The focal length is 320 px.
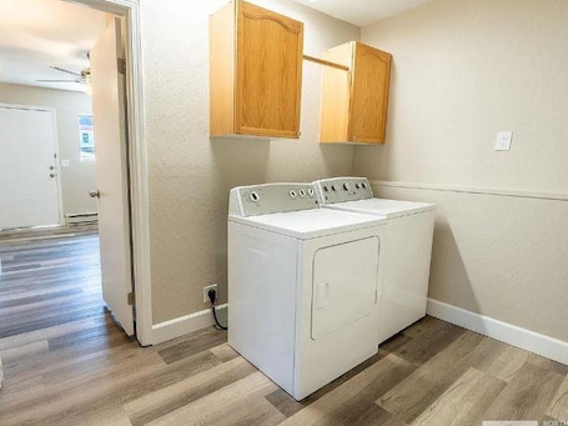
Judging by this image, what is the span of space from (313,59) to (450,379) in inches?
82.2

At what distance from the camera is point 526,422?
64.9 inches

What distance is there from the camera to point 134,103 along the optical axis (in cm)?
167

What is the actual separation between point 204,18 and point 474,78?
1.81m

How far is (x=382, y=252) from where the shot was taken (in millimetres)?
1957

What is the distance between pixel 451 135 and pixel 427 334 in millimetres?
1396

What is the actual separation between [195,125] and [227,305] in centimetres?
118

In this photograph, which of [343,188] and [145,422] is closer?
[145,422]

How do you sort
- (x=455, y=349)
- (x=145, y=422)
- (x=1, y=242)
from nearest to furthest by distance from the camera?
(x=145, y=422) → (x=455, y=349) → (x=1, y=242)

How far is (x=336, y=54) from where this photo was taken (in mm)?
2465

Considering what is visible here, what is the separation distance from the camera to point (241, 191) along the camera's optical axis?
1.88 metres

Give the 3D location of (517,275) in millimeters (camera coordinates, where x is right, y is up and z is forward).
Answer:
(1447, -390, 2268)

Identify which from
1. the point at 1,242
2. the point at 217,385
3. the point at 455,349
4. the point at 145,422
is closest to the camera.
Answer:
the point at 145,422

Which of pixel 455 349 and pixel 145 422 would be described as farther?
pixel 455 349

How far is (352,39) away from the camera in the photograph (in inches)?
111

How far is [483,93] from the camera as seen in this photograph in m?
2.29

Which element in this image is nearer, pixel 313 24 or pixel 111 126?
pixel 111 126

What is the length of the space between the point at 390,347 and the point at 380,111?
5.74ft

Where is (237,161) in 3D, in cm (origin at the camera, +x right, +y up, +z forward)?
(-33, 36, 219)

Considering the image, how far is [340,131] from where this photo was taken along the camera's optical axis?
252cm

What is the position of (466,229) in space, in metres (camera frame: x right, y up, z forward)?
(1.24, -0.11, 2.44)

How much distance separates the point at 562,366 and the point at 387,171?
5.25 feet

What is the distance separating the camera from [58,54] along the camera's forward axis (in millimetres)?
3262
